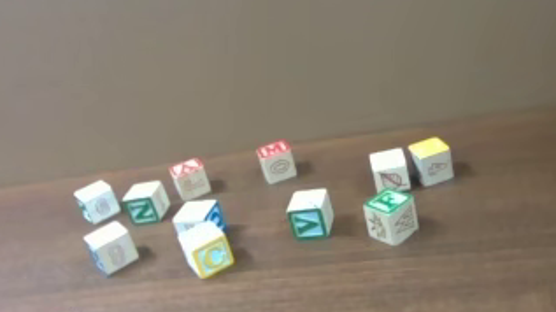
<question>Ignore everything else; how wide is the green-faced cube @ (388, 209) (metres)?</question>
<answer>roughly 0.039 metres</answer>
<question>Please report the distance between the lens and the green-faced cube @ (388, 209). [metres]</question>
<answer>roughly 0.429 metres</answer>
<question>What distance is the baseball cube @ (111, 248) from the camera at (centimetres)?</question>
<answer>roughly 47.5 centimetres</answer>
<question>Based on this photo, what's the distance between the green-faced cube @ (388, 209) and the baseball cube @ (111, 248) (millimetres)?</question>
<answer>roughly 237 millimetres</answer>
